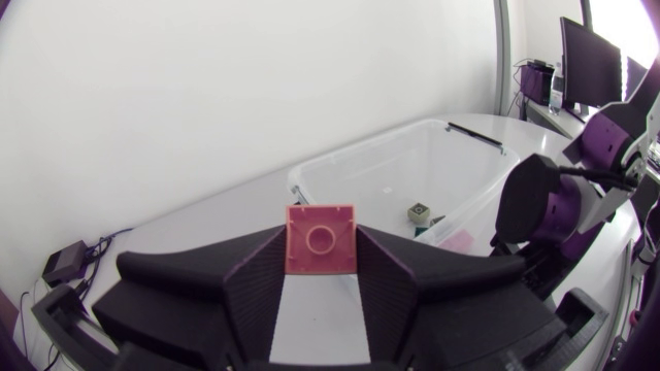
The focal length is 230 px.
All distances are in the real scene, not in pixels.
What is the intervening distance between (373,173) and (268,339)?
1.011 ft

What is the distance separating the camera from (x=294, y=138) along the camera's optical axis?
66.6 centimetres

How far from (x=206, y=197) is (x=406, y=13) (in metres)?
0.89

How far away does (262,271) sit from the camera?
0.07 metres

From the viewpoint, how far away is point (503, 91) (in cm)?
74.6

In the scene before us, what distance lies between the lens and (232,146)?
59.0cm

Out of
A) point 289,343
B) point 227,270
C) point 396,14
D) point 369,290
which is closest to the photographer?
point 227,270

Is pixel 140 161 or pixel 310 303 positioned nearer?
pixel 310 303

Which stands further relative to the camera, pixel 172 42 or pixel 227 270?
pixel 172 42

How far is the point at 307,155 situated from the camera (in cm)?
70.9

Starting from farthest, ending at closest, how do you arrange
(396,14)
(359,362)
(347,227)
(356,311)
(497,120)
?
(497,120), (396,14), (356,311), (359,362), (347,227)

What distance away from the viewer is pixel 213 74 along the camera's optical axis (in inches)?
19.43

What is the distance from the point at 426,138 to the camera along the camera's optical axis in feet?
1.25

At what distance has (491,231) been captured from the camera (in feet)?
1.13

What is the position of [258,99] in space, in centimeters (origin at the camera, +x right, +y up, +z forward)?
(-16.0, 17.8, 57.3)

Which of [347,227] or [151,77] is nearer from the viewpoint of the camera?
[347,227]

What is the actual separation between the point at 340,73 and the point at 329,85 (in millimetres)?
51

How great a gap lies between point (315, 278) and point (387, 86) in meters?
0.65

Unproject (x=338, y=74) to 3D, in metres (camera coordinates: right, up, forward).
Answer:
(0.054, 0.274, 0.647)

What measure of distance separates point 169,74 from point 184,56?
56mm

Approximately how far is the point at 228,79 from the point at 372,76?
44.5cm

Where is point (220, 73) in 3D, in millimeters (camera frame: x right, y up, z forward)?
(-243, 230, 499)

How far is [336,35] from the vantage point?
59.2 cm
